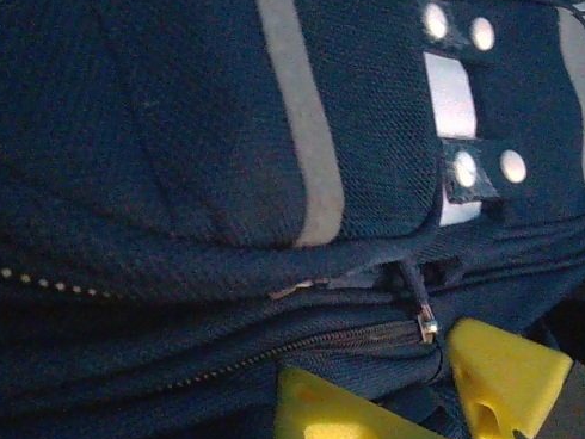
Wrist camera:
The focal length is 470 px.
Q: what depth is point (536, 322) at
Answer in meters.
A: approx. 0.230 meters
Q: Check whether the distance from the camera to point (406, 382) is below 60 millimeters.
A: no
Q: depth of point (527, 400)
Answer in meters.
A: approx. 0.153 meters
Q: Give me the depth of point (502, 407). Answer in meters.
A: approx. 0.154 meters
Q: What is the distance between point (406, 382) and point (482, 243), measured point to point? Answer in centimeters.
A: approx. 6.1 centimeters
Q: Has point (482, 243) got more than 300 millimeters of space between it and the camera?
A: no
